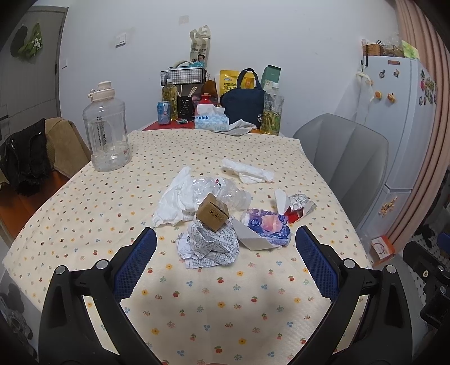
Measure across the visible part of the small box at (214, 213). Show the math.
Real span ≈ 3.8 cm
Edge pixels: (200, 203), (226, 223)
Span in the image = √((226 − 200)² + (223 − 203)²) = 33 px
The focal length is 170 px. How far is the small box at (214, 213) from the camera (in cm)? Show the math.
Depth = focal length × real span / span in the image = 170 × 3.8 / 33 = 19.6 cm
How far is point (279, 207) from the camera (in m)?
0.274
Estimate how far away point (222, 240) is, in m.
0.188
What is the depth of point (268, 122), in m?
0.696
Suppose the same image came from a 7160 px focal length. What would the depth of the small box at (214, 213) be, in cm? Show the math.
Depth = focal length × real span / span in the image = 7160 × 3.8 / 33 = 824.5 cm
